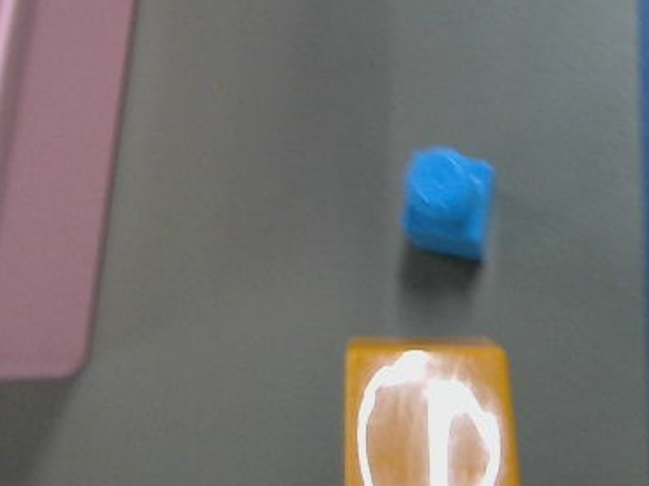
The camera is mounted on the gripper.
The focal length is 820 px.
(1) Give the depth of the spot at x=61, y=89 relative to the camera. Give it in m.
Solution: Around 0.348m.
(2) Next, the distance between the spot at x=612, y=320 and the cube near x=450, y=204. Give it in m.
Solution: Around 0.088m.
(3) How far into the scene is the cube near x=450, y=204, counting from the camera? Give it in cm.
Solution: Around 29.7cm.
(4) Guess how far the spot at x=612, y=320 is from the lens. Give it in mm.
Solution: Around 326mm.
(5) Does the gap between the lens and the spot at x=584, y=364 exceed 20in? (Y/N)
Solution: N.
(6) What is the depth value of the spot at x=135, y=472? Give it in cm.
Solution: Around 36.4cm.
